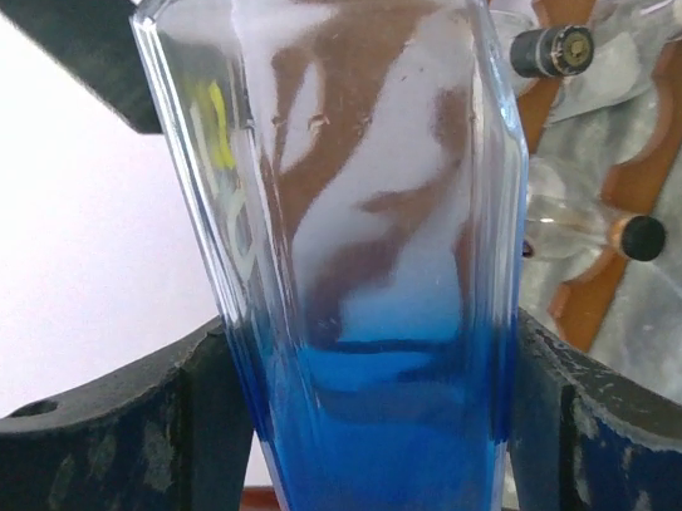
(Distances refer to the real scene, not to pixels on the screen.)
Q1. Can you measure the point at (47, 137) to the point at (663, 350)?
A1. 0.620 m.

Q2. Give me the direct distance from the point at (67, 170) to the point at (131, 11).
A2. 0.555 m.

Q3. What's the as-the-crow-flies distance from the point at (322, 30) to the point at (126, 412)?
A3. 0.057 m.

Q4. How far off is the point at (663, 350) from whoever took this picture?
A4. 0.333 m.

